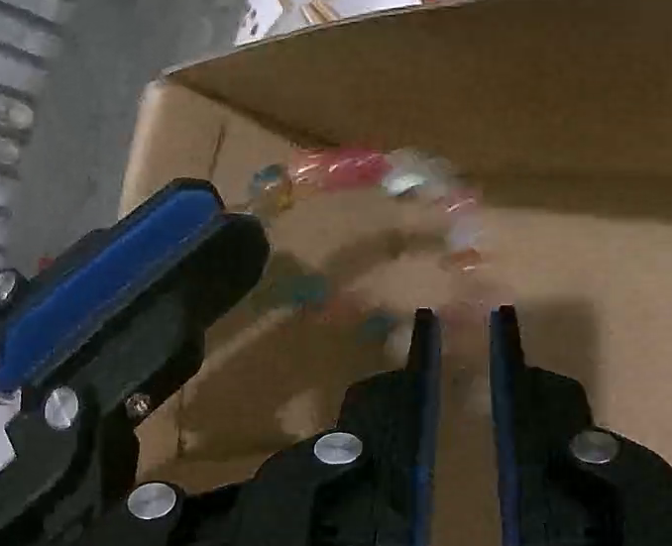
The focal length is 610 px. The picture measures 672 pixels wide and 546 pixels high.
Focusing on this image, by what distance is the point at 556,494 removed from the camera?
0.237 ft

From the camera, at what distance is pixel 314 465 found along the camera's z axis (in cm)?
7.9

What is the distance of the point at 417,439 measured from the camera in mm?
85

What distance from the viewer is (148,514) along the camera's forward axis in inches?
2.83

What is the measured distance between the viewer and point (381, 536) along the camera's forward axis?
0.227 ft

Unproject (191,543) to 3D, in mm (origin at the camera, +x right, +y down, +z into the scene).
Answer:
(-20, 35, 72)

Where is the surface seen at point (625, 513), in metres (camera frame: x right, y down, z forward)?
(0.032, 0.030, 0.062)

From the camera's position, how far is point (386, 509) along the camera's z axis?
0.073m

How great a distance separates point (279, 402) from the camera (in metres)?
0.177

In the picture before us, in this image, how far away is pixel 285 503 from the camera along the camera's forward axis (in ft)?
0.236

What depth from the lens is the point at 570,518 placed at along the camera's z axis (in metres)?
0.068
